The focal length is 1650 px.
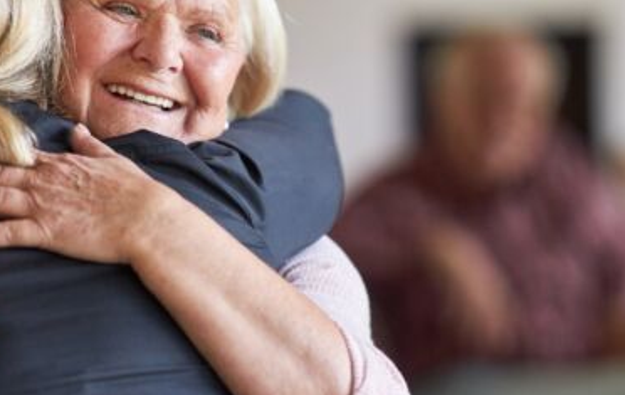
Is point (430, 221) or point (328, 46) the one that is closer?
point (430, 221)

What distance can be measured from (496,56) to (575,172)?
11.6 inches

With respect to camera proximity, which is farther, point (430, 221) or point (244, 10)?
point (430, 221)

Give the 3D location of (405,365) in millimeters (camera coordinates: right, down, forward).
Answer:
(190, 342, 3346)

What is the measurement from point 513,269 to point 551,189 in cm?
19

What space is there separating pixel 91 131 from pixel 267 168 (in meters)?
0.12

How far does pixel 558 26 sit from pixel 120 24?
5166 mm

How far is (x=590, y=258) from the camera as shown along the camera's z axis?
3408 mm

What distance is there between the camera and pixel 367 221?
337cm

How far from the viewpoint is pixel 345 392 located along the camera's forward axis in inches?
39.5

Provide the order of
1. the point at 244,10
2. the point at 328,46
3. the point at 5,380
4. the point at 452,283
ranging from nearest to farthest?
the point at 5,380
the point at 244,10
the point at 452,283
the point at 328,46

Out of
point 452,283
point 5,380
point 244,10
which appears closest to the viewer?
point 5,380

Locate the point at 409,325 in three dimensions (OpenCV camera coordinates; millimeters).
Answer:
(197, 260, 3349)

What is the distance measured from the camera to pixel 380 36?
5911mm

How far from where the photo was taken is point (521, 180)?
3434 millimetres

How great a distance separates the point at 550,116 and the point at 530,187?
246 cm

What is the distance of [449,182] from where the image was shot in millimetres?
3426

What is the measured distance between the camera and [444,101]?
3514mm

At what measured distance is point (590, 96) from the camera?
6056mm

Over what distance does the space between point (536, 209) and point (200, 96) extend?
237 cm

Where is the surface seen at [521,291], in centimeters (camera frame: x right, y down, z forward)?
(43, 19, 336)

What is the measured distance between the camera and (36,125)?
39.8 inches

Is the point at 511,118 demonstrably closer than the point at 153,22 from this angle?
No
